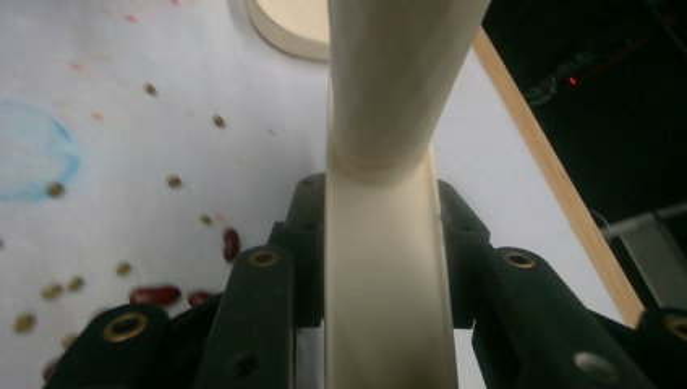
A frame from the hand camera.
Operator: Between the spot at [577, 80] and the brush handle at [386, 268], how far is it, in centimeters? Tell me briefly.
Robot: About 189.9 centimetres, straight-line.
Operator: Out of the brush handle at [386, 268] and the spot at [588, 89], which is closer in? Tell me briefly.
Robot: Going with the brush handle at [386, 268].
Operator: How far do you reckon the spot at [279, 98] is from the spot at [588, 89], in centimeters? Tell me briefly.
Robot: Around 175.3 centimetres, point to point.
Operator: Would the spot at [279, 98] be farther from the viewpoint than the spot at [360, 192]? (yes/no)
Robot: Yes.
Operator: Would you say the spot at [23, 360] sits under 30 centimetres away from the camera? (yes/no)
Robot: Yes.
